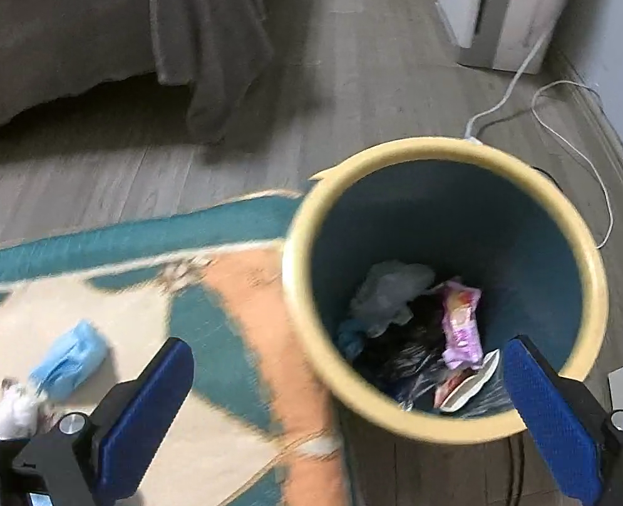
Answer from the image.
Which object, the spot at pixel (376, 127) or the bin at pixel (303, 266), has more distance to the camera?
spot at pixel (376, 127)
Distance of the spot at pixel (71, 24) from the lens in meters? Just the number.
0.53
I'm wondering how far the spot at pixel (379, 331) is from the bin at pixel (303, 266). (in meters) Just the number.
0.22
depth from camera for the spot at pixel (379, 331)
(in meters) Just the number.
0.45
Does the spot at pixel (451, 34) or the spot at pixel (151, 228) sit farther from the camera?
spot at pixel (451, 34)
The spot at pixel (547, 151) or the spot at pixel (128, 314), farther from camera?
spot at pixel (547, 151)
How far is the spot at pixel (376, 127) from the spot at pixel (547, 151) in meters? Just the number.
0.36
